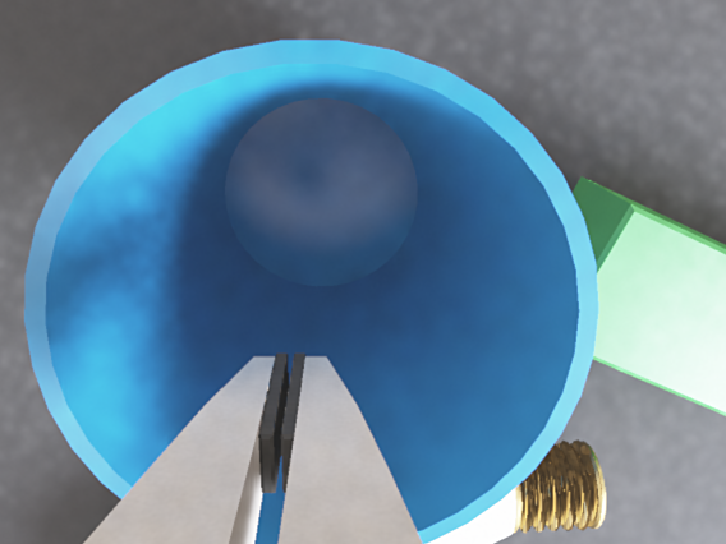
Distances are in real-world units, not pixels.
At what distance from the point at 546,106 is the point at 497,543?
5.94 inches

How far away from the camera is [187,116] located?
109 mm

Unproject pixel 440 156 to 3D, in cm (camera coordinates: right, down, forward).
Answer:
(1.7, -2.6, 14.9)

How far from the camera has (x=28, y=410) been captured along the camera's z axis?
212 millimetres

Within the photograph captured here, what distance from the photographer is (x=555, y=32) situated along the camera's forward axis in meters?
0.18

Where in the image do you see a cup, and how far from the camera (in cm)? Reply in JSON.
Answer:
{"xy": [317, 263], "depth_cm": 19.6}

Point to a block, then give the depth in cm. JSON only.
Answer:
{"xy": [676, 305], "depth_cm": 17.1}

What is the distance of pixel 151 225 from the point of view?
0.443 ft

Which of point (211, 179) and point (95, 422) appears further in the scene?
point (211, 179)

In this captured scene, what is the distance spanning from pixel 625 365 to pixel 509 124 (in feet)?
0.35

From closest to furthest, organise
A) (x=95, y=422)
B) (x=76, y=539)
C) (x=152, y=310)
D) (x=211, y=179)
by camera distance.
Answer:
(x=95, y=422)
(x=152, y=310)
(x=211, y=179)
(x=76, y=539)

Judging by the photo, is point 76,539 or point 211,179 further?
point 76,539

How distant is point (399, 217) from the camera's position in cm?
19.2

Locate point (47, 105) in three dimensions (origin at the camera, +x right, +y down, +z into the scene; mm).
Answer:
(-86, -45, 181)

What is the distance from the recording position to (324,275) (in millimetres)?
197

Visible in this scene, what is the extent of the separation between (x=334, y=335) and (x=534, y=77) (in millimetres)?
90

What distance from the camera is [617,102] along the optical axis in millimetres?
188

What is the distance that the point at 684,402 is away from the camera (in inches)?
8.77
